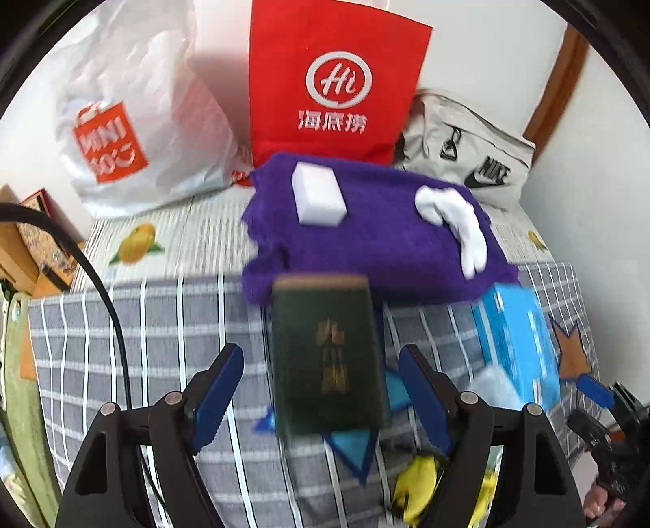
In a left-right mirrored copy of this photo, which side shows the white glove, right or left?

left

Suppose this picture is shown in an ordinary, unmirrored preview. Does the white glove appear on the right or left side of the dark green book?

right

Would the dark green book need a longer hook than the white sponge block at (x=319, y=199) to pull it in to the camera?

no

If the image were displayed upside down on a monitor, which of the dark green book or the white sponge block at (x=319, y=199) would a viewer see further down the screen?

the white sponge block

